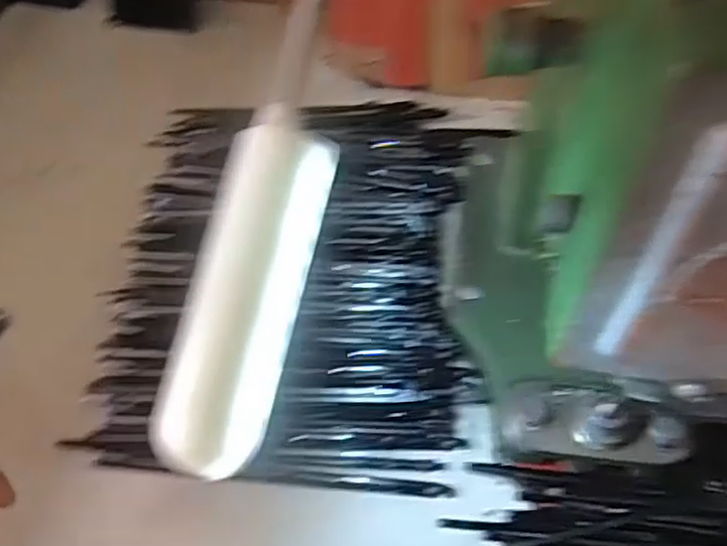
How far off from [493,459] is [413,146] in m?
0.219

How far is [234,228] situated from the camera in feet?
0.529

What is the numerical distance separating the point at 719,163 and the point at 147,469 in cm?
31.5

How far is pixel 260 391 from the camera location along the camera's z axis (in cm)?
15.5

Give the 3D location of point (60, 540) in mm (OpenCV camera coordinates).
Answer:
(-156, 137, 342)

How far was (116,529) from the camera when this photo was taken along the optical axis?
347 mm

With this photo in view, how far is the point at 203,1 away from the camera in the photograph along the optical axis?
0.583 meters

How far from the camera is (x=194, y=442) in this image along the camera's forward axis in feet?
0.492

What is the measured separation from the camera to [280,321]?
15.9cm

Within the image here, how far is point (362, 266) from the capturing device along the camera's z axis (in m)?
0.405

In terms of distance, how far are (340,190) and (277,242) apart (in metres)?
0.292

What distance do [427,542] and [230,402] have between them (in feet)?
0.699

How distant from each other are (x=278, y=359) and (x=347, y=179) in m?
0.310

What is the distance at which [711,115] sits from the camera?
0.458 ft

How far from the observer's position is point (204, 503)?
35.6 centimetres

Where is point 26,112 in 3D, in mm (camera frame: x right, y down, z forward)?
(-265, -125, 519)

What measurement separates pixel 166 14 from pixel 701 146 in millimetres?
539

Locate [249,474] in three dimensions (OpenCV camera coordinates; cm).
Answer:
(-6.2, 10.6, 35.9)
